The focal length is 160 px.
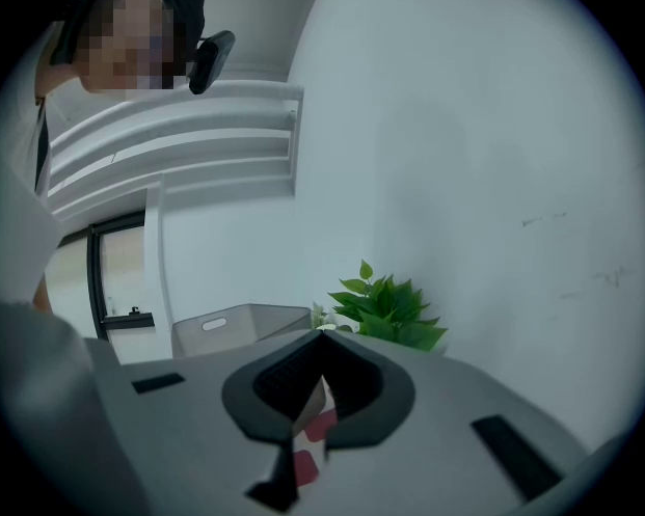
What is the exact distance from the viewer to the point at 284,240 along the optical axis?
3.246ft

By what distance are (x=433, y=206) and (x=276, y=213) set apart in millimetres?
931

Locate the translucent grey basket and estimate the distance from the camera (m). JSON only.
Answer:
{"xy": [240, 324], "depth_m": 0.478}

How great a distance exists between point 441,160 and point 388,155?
133 millimetres

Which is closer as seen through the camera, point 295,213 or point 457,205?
point 457,205

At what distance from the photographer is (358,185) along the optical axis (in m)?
0.42

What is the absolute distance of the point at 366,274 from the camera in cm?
32.7

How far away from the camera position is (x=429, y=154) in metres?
0.22

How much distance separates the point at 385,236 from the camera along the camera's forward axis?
36.8 cm

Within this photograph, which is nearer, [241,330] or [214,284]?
[241,330]

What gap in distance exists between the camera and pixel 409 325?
0.811 ft

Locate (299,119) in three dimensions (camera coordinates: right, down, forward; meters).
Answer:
(-0.136, -0.809, 0.734)

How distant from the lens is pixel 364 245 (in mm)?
452

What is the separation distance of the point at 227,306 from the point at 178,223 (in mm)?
592

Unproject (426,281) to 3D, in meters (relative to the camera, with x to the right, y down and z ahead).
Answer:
(0.208, 0.050, 0.282)

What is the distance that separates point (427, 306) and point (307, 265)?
0.76 m

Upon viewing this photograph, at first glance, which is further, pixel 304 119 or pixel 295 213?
pixel 295 213

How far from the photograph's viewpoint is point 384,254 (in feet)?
1.25
